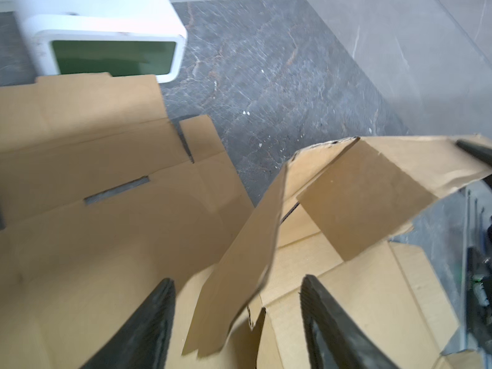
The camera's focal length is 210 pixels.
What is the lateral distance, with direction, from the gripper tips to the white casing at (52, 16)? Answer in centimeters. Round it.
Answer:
left by 14 cm
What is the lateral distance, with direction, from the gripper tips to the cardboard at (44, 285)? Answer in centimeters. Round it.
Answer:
left by 14 cm
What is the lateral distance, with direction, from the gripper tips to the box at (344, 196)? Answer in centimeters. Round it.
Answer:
right by 6 cm
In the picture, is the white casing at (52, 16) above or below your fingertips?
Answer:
above
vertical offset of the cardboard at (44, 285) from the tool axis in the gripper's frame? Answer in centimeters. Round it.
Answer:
down by 5 cm
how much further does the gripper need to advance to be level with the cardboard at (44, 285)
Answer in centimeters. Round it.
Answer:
5 cm
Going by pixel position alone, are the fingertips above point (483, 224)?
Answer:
no
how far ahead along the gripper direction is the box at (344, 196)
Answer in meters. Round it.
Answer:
0.04 m
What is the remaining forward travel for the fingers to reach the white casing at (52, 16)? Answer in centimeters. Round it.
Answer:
13 cm
